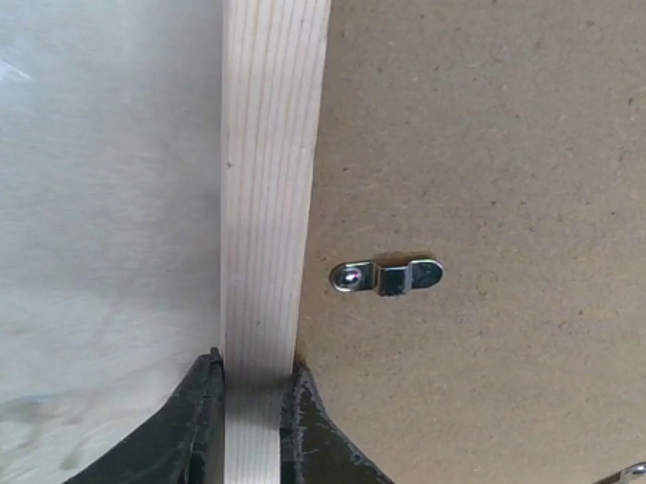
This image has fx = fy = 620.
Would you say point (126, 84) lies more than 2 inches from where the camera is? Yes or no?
Yes.

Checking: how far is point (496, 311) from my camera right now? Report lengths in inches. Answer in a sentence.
The camera sees point (496, 311) at a depth of 6.1 inches.

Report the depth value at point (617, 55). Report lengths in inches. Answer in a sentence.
The camera sees point (617, 55) at a depth of 4.8 inches.

